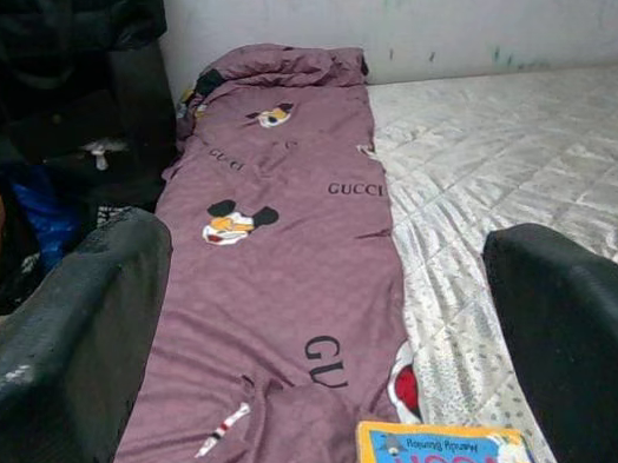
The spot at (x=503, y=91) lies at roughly 1.293 meters from the camera.
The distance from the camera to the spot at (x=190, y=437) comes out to 0.480 meters.
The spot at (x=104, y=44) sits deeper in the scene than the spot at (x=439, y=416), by 0.465 meters.
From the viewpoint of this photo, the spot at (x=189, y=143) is 1.128 meters away.
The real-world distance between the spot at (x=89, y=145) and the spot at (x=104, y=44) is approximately 0.278 meters.
